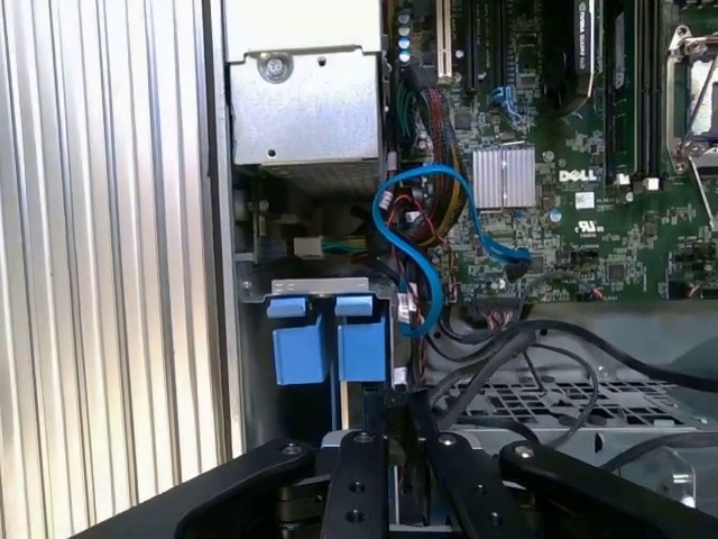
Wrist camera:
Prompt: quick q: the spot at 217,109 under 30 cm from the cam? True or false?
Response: True.

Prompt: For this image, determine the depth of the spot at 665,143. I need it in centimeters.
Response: Maybe 31.2 cm.

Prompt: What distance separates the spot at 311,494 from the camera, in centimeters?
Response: I'd say 10.1 cm.

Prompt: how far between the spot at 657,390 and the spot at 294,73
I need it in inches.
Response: They're about 12.1 in apart.

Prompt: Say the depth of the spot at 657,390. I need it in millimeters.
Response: About 302 mm from the camera.

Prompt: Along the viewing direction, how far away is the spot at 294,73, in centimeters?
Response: Around 18.5 cm.

